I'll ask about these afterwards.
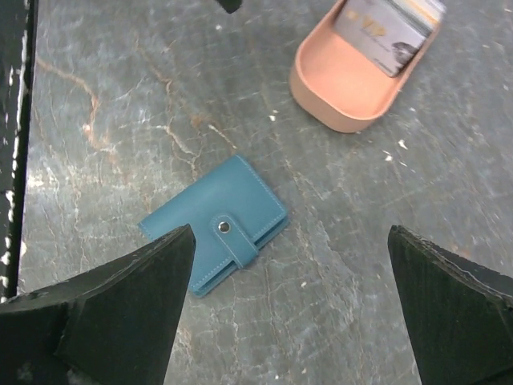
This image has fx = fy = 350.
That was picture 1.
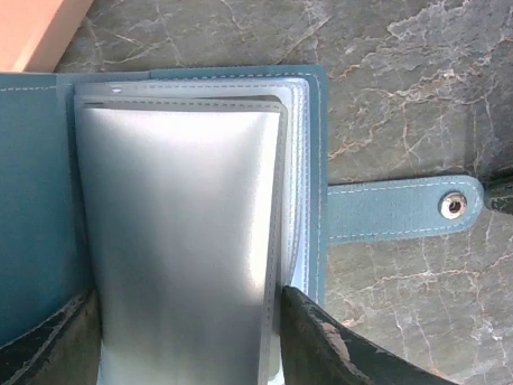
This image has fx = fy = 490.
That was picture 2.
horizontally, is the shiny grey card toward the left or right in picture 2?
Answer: left
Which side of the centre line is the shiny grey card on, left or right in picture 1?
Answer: right
